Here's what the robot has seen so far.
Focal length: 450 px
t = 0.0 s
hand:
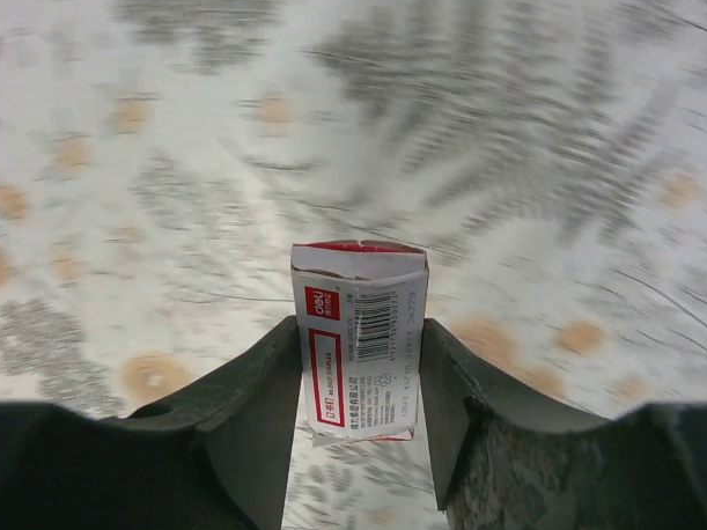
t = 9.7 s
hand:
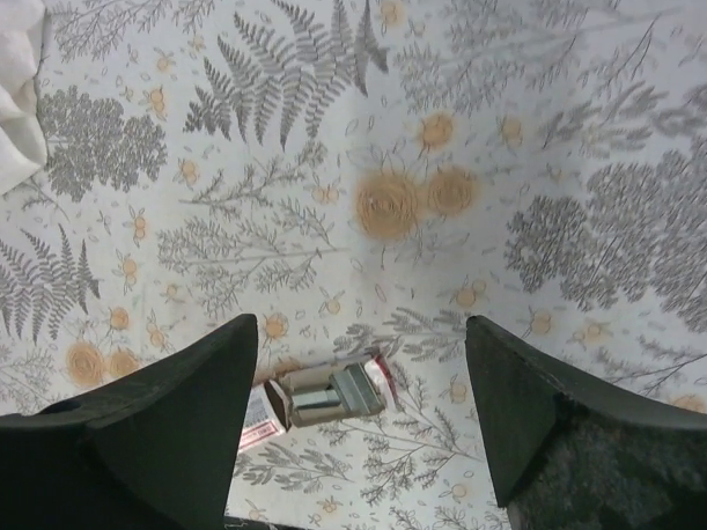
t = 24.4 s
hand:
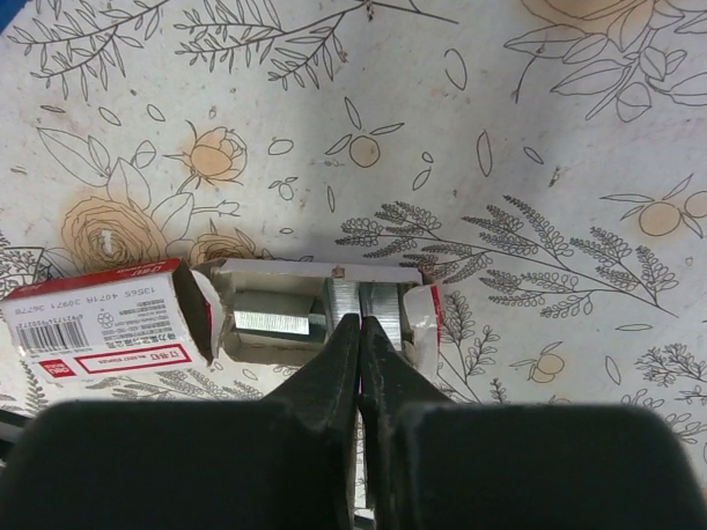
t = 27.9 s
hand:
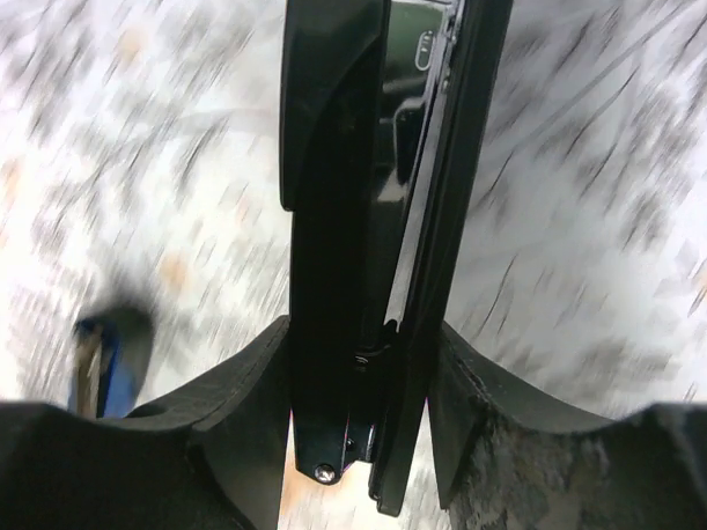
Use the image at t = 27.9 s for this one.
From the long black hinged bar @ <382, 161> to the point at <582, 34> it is 79 mm.
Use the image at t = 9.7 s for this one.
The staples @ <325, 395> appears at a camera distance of 313 mm.
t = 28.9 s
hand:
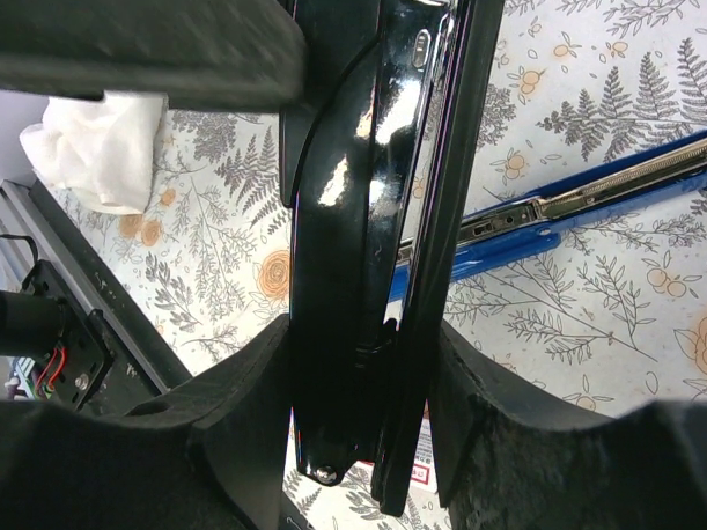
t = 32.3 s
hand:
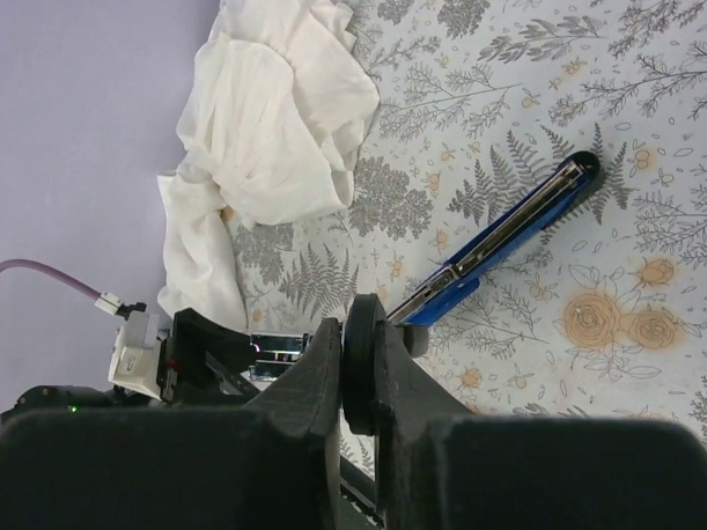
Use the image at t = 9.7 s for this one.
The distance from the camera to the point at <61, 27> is 361 mm.
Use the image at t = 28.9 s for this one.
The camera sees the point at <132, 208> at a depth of 458 mm.
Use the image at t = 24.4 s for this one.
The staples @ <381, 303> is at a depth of 151 mm.
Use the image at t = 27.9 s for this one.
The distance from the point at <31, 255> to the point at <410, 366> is 218 mm.
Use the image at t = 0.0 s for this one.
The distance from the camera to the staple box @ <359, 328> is 132 mm.
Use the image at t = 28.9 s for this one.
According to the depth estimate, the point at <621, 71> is 267 mm from the camera.
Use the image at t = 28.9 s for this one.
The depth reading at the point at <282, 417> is 117 mm.
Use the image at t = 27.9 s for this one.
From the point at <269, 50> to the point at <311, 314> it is 100 mm.
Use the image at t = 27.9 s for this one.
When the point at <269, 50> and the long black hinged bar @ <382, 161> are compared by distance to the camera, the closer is the long black hinged bar @ <382, 161>.
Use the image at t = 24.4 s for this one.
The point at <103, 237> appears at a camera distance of 162 mm.
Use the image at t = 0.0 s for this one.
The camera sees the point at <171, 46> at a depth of 184 mm.
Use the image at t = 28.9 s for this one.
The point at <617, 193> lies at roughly 229 mm from the camera.
